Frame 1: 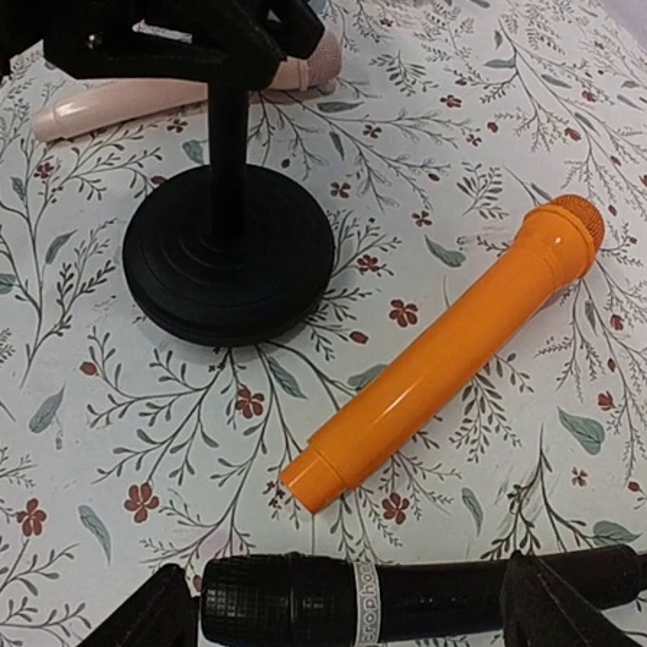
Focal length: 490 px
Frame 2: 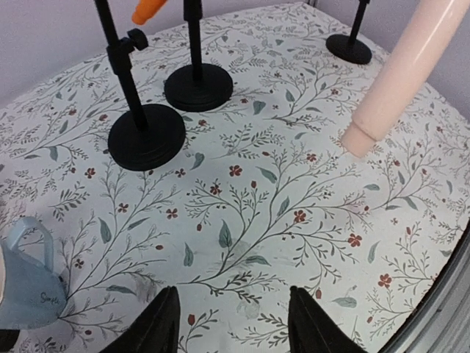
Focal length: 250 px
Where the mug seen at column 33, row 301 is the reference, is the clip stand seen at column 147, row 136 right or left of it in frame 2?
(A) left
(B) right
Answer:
(B)
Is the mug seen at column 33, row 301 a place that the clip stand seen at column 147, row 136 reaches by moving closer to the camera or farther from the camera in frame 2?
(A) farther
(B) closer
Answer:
(B)
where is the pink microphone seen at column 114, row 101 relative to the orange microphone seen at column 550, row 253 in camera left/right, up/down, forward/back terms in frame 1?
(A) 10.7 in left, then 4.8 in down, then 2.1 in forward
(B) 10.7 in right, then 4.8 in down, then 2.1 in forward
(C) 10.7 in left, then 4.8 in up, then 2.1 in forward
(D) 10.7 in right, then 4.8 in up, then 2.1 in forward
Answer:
(C)
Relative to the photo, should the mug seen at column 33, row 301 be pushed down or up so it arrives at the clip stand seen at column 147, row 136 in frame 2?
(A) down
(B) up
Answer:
(B)
